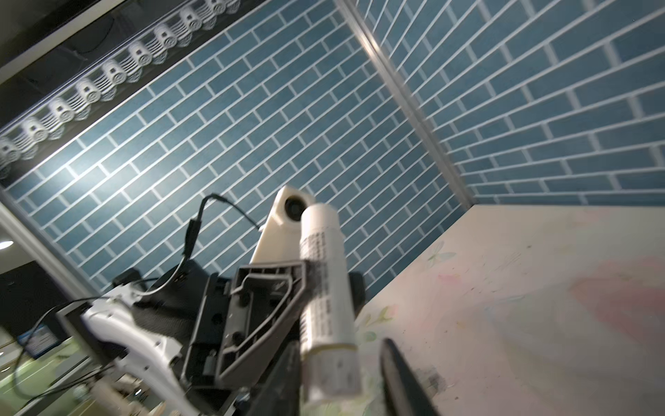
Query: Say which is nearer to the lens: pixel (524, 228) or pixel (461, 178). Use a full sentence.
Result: Between pixel (524, 228) and pixel (461, 178), the one more in the foreground is pixel (524, 228).
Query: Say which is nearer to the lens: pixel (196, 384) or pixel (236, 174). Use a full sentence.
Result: Between pixel (196, 384) and pixel (236, 174), the one more in the foreground is pixel (196, 384).
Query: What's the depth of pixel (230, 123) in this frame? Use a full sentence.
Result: The depth of pixel (230, 123) is 67.1 centimetres.
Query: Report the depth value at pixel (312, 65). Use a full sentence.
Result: Pixel (312, 65) is at a depth of 70.2 centimetres.
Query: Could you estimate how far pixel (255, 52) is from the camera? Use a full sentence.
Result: The camera's distance to pixel (255, 52) comes out to 67.3 centimetres.
